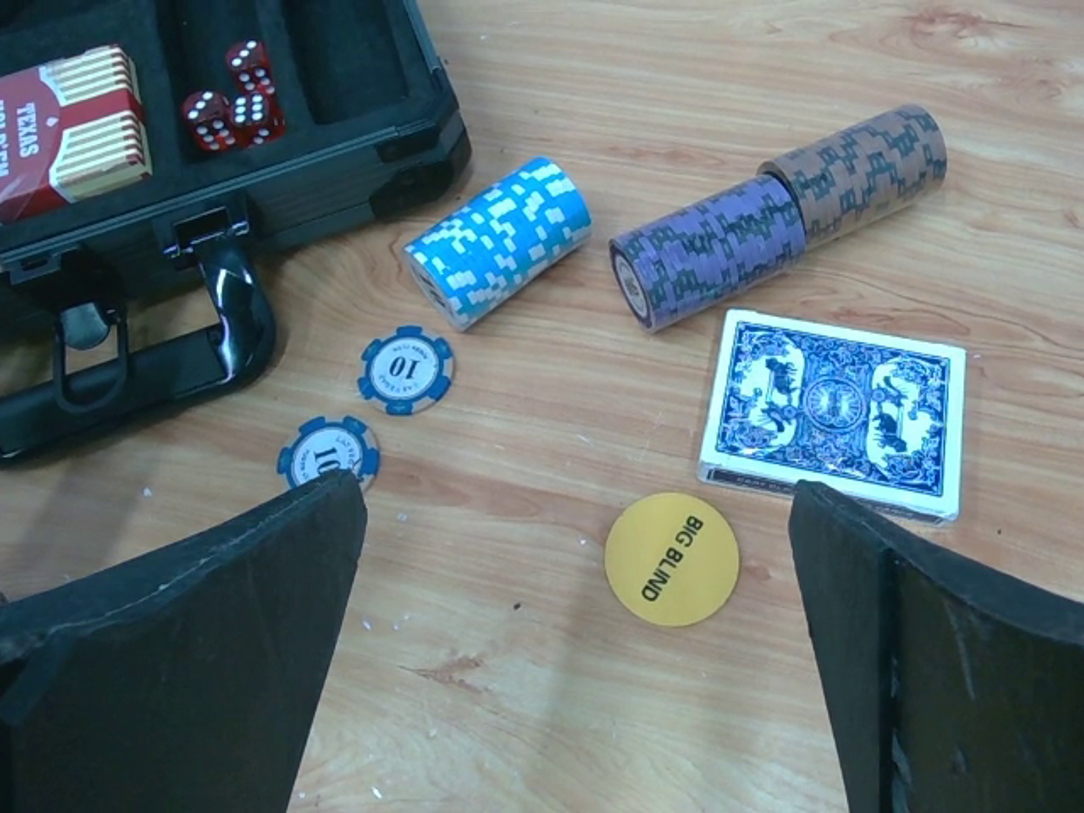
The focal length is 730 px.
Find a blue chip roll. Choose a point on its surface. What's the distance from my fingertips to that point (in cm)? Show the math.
Where the fingertips would meet: pixel (573, 490), depth ~ 14.9 cm
Blue chip roll: pixel (492, 246), depth ~ 27.8 cm
Ahead = object depth - fingertip depth = 27.8 - 14.9 = 12.9 cm
Right of the fingertips ~ -3.6 cm
Down from the fingertips ~ -7.8 cm
Total distance = sqrt(ahead**2 + right**2 + down**2) = sqrt(12.9**2 + (-3.6)**2 + (-7.8)**2) = 15.5 cm
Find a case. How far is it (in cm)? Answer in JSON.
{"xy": [368, 160], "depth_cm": 28.8}
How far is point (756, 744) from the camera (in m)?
0.24
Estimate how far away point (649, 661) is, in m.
0.25
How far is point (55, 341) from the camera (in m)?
0.28
